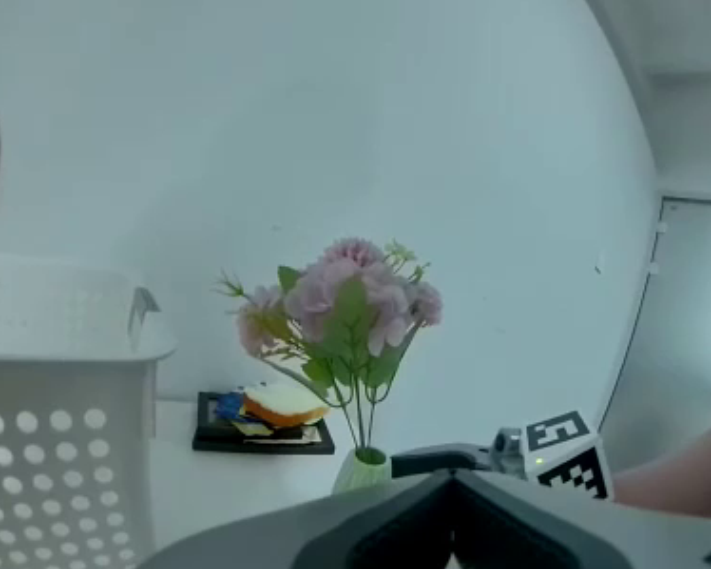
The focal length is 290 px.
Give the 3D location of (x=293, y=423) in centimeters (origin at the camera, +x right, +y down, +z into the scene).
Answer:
(-10.0, 20.1, 40.8)

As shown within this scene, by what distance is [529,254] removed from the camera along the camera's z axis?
2.583 ft

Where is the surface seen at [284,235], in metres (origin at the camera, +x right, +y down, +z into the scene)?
(-0.123, -0.085, 0.512)

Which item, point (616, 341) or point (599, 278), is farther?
point (616, 341)

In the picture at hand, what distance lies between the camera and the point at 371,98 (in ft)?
1.74

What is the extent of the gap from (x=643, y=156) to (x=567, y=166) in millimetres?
1133

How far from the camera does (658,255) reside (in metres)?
1.34

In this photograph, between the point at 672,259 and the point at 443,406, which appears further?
the point at 672,259

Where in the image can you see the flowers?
(341, 299)

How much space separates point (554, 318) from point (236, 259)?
1046 mm

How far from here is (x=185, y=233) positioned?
0.45m

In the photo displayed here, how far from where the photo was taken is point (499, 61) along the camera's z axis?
62.7 cm

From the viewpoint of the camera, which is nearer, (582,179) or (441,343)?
(441,343)

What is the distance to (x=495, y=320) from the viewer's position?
0.76m

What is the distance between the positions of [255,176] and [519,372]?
37.77 inches

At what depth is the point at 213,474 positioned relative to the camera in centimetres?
31.3

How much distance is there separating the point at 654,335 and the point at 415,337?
6.646 ft

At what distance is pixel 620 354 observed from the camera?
54.04 inches
